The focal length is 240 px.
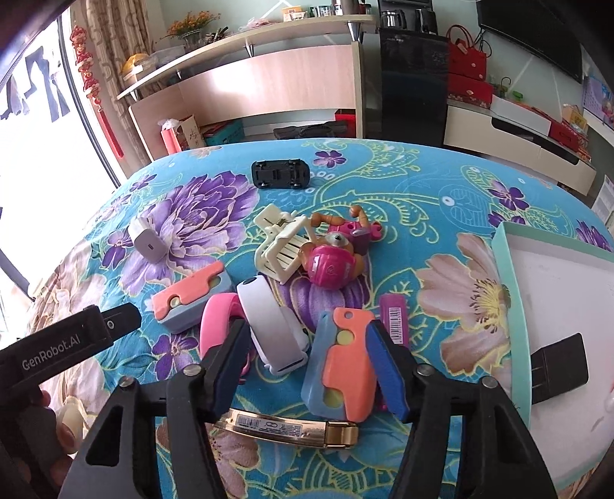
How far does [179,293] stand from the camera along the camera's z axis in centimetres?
16.5

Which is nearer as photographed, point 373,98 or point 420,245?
point 420,245

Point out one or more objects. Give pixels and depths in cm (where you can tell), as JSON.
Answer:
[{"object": "mint-rimmed white box", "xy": [510, 276]}, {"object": "pink helmet", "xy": [332, 261], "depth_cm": 15.3}, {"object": "flowered blanket", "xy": [441, 184], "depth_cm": 23.2}]

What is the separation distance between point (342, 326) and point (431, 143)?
121.8 cm

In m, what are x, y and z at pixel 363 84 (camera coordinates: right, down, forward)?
(0.224, -0.699, 0.701)

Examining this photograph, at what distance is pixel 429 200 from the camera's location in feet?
0.719

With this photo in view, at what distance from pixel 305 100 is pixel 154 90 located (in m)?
1.027

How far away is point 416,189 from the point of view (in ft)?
0.759

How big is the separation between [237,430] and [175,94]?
1785mm

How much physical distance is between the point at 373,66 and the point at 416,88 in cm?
36.9

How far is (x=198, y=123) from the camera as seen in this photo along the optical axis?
4.373 feet

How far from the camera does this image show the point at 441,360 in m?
0.127

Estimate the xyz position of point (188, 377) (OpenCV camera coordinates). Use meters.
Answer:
(-0.040, 0.039, 0.067)

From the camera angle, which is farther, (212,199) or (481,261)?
(212,199)

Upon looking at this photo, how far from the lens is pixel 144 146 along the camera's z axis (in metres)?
1.070

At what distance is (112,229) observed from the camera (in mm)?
277

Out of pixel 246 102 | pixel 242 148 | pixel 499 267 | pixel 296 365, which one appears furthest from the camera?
pixel 246 102

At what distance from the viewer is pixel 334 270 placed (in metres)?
0.154
